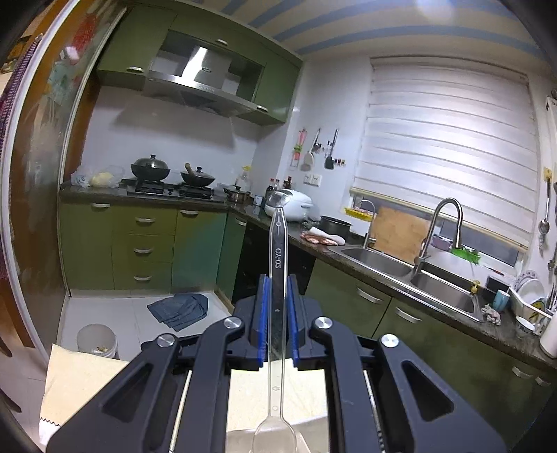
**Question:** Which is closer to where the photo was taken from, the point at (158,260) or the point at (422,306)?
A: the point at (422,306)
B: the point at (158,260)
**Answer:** A

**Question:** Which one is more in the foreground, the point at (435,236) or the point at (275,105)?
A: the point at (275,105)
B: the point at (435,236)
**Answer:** B

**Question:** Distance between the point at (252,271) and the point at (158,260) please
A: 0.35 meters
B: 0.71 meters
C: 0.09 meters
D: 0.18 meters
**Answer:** B

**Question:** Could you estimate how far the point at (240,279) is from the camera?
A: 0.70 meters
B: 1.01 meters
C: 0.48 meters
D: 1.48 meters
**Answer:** D

